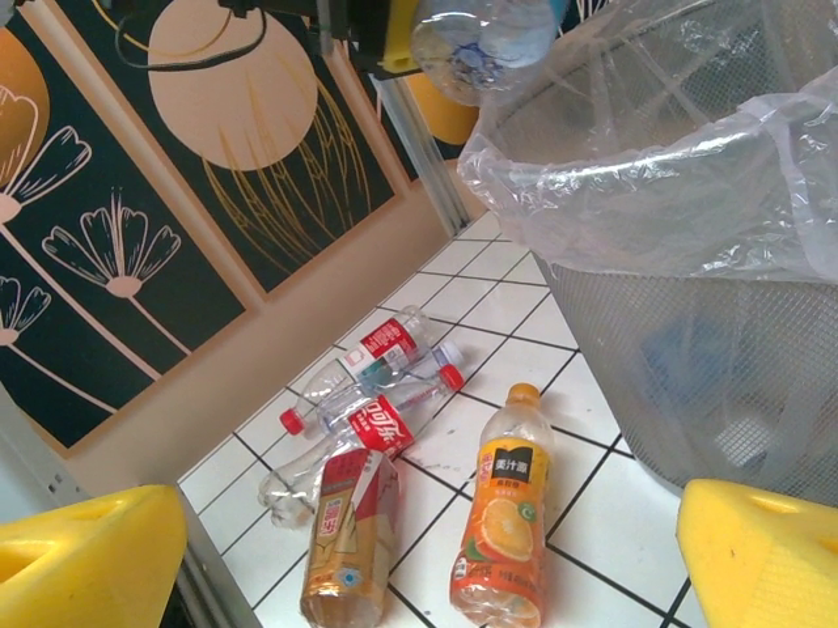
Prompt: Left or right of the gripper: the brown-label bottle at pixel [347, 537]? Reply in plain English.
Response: left

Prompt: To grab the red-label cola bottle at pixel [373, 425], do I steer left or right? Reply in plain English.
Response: From what I can see, left.

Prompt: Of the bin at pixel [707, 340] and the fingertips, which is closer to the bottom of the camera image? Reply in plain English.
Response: The fingertips are closer to the bottom edge than the bin at pixel [707, 340].

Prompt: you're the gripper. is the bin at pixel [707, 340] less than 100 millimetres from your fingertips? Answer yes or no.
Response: no

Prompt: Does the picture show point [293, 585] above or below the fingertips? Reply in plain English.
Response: Point [293, 585] appears below the fingertips in the picture.

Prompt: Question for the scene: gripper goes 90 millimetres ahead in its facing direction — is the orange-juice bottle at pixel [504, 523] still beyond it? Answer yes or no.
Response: yes

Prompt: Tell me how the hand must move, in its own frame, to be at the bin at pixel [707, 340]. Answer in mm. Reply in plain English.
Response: Measured from the fingertips in gripper coordinates, the bin at pixel [707, 340] lies 141 millimetres to the right, 51 millimetres down and 157 millimetres forward.

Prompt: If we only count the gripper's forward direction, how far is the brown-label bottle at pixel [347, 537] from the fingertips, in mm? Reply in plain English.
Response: 221 millimetres from the fingertips.

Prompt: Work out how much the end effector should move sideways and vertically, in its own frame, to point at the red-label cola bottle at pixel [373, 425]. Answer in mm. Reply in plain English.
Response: You'd move 49 millimetres to the left and 257 millimetres down.

